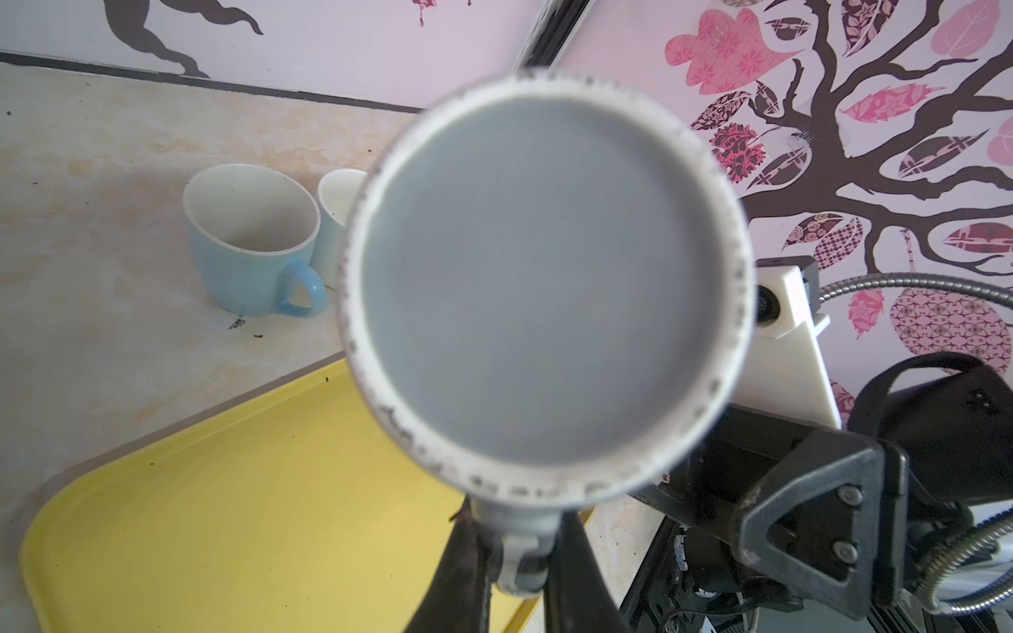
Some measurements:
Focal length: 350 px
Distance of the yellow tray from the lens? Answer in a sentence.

That's 26.5 centimetres.

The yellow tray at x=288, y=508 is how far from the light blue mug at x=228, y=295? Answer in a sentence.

They're about 16.3 centimetres apart.

